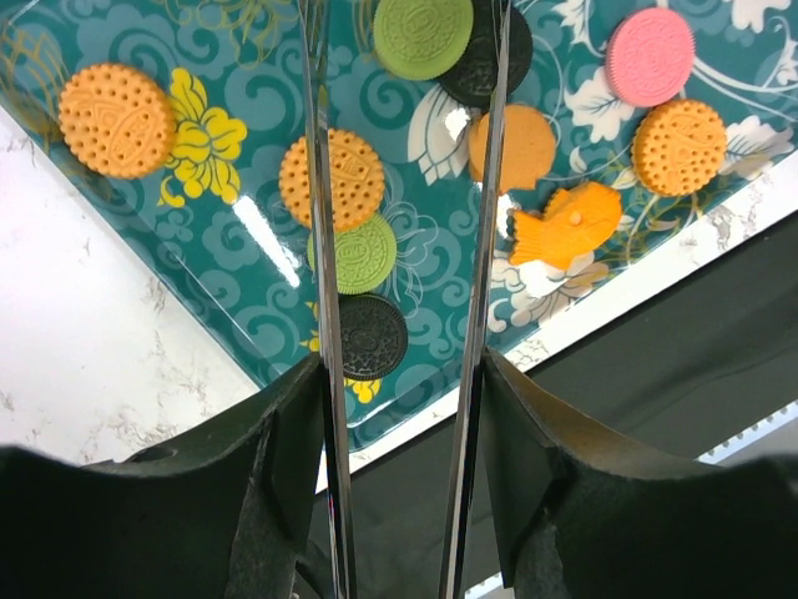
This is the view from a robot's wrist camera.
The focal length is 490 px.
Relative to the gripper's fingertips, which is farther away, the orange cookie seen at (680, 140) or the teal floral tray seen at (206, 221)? The orange cookie
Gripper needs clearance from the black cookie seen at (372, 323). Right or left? Right
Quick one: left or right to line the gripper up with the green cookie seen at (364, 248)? Left
